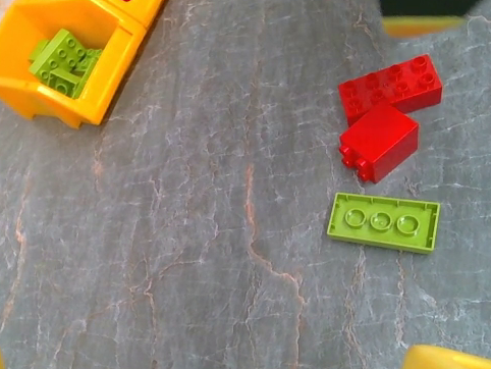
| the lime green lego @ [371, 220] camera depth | 264 millimetres |
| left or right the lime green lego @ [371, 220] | right |
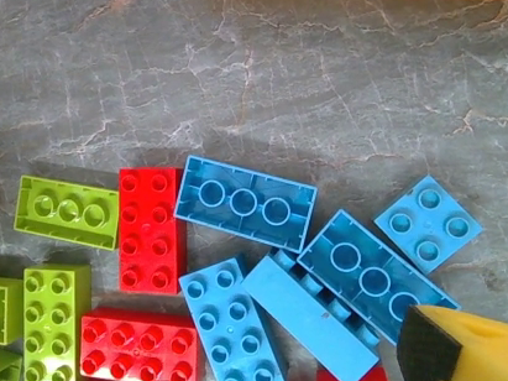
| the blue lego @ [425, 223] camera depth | 211 millimetres |
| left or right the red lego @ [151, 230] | left |
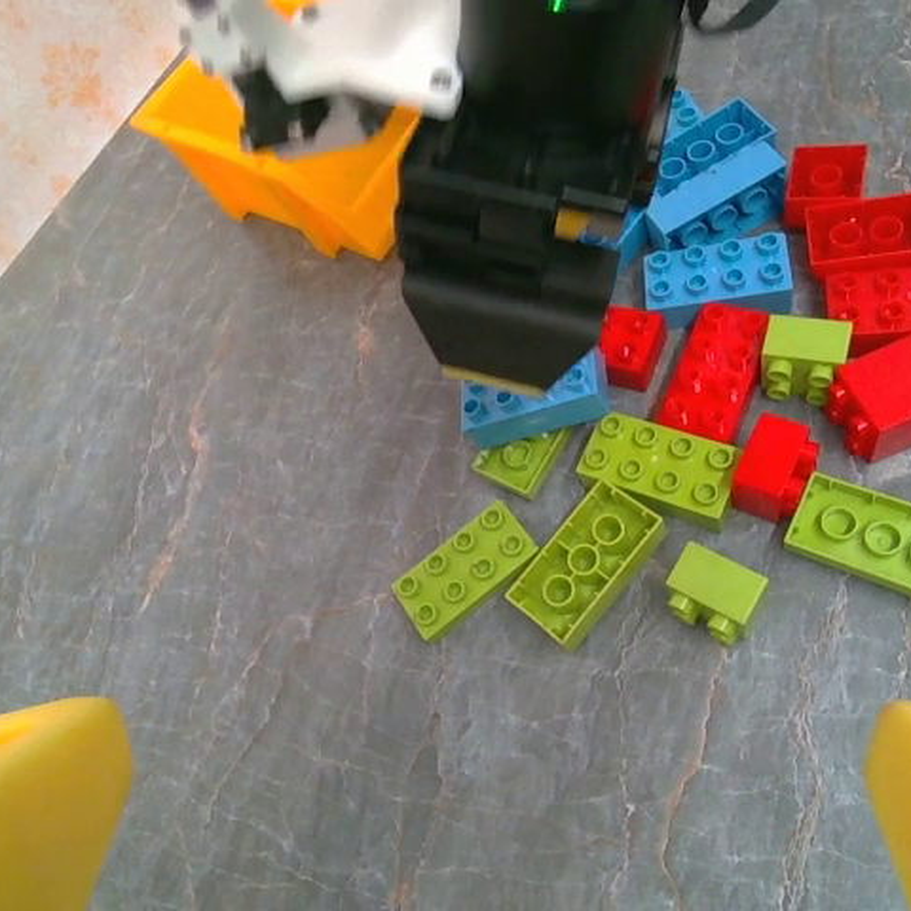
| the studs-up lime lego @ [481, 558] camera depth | 325 millimetres |
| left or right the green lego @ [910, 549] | right |
